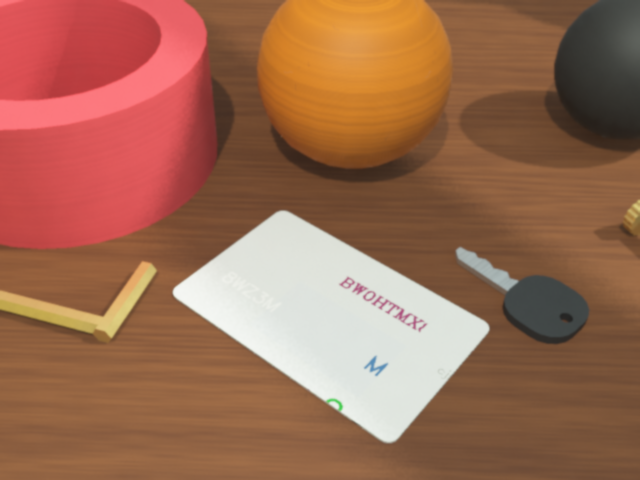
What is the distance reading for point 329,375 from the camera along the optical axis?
8.22 inches

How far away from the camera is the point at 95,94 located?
0.229m

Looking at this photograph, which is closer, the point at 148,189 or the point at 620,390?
the point at 620,390

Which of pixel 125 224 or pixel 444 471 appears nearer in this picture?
pixel 444 471

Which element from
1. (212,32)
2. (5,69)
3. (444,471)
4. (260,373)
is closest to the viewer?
(444,471)

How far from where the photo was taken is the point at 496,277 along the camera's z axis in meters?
0.236

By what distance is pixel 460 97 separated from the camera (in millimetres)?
322

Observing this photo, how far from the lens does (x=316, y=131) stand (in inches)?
9.80

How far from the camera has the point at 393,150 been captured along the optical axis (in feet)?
0.842

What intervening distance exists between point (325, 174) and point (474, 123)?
0.238ft

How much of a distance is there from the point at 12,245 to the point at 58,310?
0.138 ft

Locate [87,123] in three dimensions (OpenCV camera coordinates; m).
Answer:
(-0.070, -0.035, 0.219)

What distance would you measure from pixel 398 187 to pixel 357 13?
67mm

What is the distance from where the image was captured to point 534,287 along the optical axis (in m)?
0.232

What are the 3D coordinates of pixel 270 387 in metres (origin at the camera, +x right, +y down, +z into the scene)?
(-0.014, 0.042, 0.206)

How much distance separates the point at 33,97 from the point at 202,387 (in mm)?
163

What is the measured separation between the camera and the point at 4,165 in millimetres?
223
